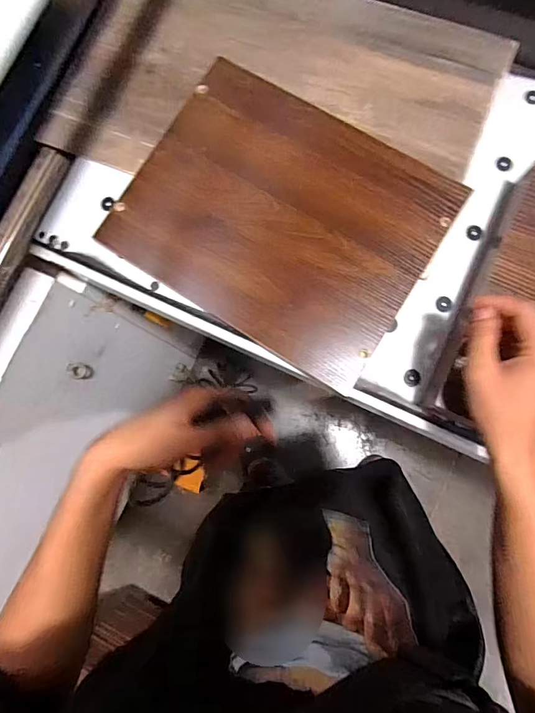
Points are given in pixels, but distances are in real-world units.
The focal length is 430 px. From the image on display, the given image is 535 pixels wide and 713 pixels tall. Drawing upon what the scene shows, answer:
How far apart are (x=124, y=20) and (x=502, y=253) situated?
573 mm

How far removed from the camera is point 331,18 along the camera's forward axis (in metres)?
0.57

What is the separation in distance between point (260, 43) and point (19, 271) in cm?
45.3

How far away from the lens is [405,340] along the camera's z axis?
0.53 meters

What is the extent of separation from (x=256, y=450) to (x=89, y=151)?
1035 mm

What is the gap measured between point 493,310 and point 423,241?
163 millimetres

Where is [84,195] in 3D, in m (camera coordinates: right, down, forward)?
(-0.241, -0.211, 0.568)

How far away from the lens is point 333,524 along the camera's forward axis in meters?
0.43

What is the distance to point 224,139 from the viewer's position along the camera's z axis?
1.817 ft

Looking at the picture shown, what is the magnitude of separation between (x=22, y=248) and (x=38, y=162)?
119mm

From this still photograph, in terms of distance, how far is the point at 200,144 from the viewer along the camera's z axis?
0.56 meters

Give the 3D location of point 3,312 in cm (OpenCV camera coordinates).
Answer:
(-37.2, -6.2, 60.9)

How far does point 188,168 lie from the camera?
1.815 feet

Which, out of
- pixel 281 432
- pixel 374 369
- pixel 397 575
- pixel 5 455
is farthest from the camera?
pixel 281 432

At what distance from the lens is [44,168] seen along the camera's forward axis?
1.937 feet

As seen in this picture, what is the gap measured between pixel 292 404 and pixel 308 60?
1.04 meters

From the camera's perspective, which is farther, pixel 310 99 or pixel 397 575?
pixel 310 99

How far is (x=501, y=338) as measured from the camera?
39.2 cm

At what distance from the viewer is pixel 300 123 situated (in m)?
0.55

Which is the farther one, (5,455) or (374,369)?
(5,455)

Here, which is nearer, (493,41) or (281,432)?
(493,41)

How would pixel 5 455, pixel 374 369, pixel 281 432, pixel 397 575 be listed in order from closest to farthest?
pixel 397 575 < pixel 374 369 < pixel 5 455 < pixel 281 432

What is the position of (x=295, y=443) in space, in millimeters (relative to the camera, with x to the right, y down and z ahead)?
(95, 291, 1450)
